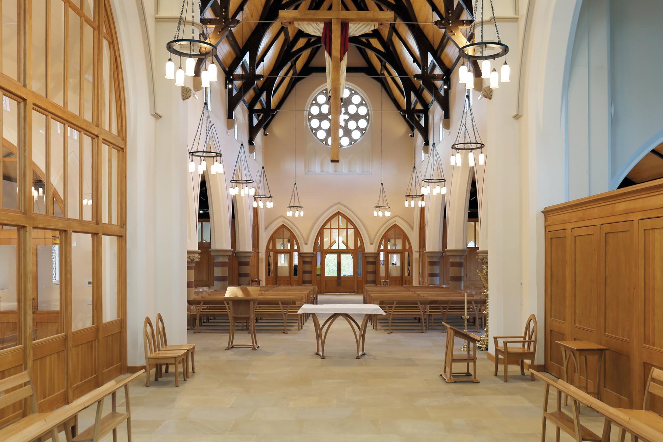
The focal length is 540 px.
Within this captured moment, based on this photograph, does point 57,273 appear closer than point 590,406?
No

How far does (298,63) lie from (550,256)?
14559 mm

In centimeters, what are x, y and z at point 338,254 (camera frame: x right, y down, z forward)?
(26, 130, 2094)

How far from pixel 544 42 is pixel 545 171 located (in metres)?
1.56

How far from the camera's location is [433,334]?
10258 millimetres

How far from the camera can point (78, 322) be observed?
18.1ft

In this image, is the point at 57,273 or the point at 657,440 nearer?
the point at 657,440

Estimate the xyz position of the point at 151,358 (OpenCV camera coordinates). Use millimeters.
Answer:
(-1979, 1516, 5984)

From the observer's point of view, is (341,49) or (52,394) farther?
(341,49)

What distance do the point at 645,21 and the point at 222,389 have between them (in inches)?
275

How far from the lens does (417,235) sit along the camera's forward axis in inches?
800

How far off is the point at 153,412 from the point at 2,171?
8.21ft

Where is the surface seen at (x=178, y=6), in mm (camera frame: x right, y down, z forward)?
(-1993, -2806, 7090)

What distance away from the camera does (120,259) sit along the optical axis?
21.1 ft

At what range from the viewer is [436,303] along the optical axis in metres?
11.1

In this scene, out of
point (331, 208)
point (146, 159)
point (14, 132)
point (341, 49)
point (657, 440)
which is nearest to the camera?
point (657, 440)

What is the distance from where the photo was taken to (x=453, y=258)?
1575cm

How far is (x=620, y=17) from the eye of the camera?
279 inches

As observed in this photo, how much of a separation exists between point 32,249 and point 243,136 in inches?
528

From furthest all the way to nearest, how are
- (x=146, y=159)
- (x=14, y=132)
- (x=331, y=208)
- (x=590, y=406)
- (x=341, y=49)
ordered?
1. (x=331, y=208)
2. (x=341, y=49)
3. (x=146, y=159)
4. (x=14, y=132)
5. (x=590, y=406)

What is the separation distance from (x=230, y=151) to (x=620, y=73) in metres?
10.9

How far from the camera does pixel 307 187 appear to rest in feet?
67.5

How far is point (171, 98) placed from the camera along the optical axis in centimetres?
707
